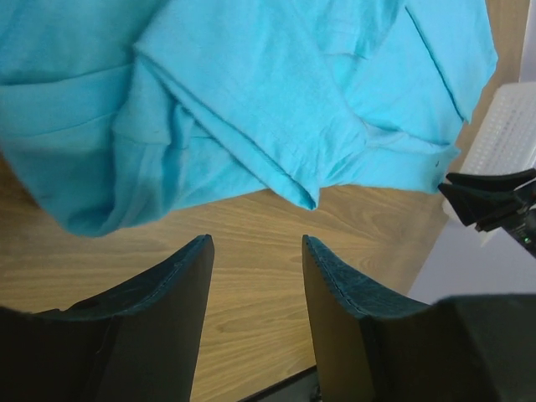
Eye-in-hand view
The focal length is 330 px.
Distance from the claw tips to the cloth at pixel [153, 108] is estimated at 7.4 centimeters.
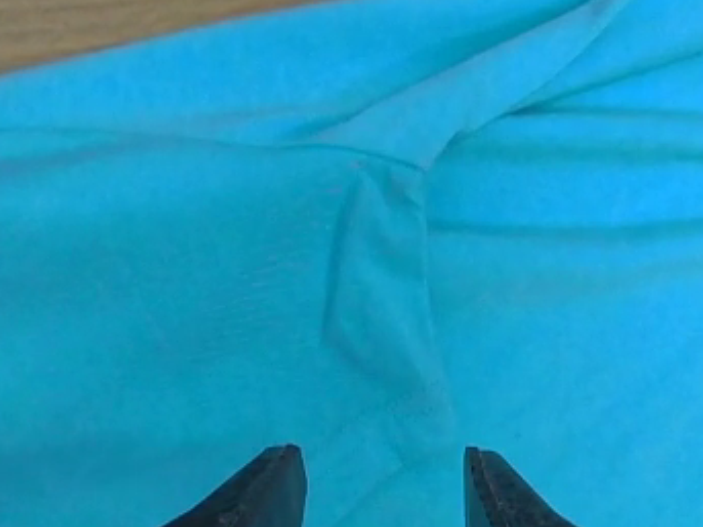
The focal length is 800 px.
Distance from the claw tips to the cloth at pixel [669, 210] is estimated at 15.6 centimeters.
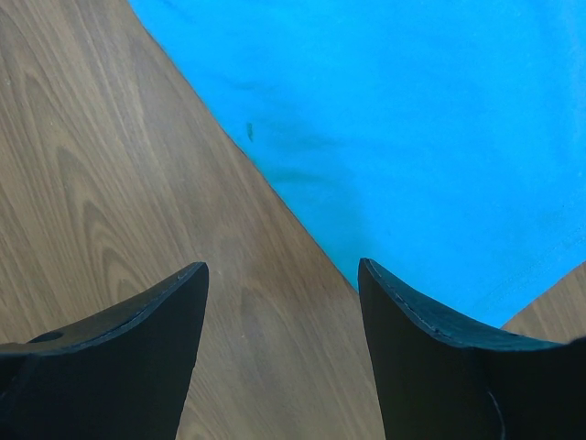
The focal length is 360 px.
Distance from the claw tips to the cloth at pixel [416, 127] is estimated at 11.9 centimeters.
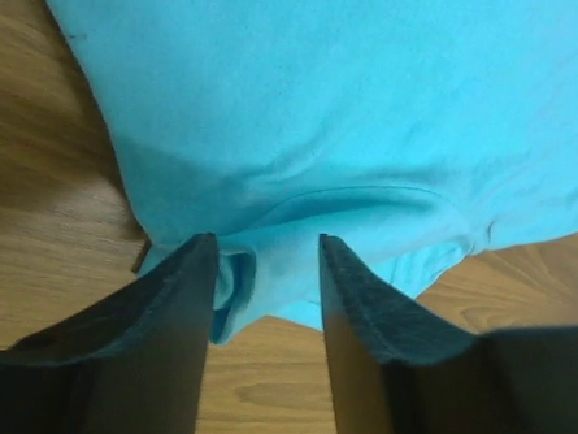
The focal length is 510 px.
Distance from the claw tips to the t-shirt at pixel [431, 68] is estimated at 11.5 centimeters.
